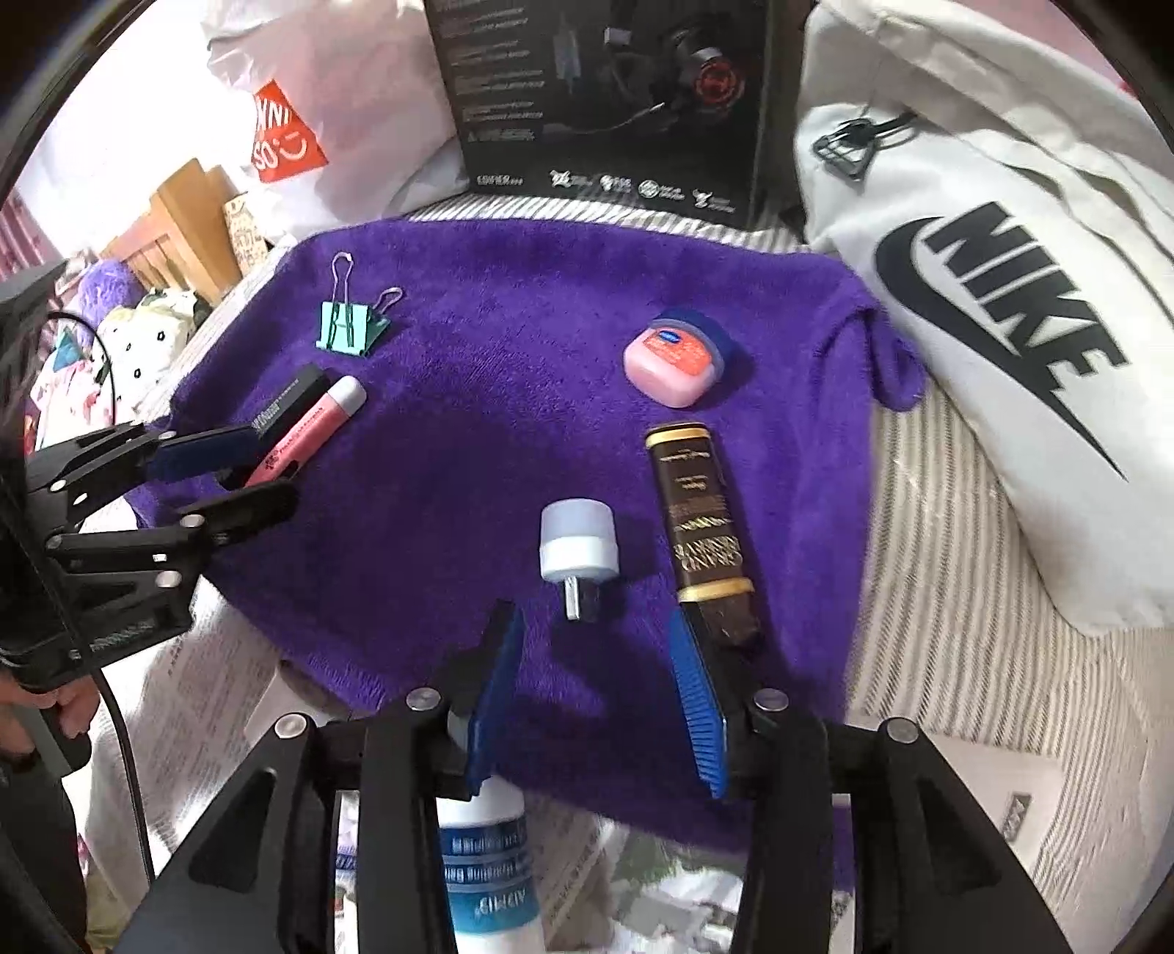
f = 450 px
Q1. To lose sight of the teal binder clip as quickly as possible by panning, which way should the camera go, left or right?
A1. Right

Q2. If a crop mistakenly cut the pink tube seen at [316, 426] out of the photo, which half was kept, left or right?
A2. Right

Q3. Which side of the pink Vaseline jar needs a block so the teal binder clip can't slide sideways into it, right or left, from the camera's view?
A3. Left

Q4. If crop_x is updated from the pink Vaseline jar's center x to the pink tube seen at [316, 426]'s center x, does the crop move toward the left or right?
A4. Left

